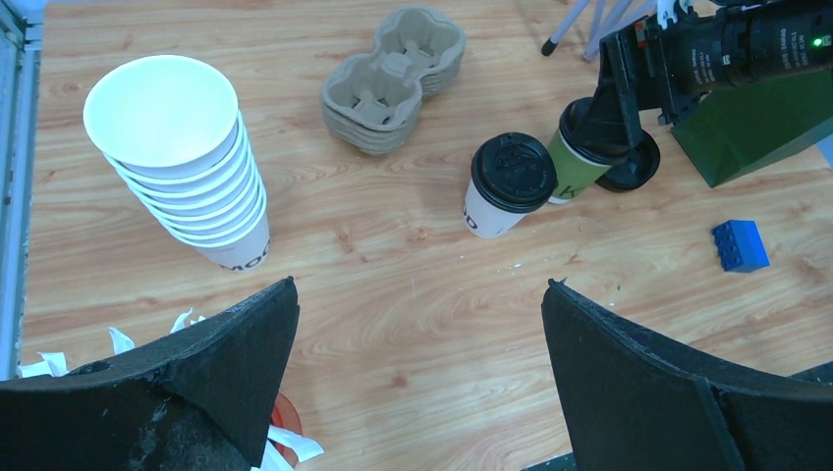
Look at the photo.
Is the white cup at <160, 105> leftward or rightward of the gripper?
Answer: Left!
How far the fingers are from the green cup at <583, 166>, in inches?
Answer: Looks like 14.8 inches.
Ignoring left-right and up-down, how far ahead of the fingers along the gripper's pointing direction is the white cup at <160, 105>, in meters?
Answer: About 0.159 meters, forward only.
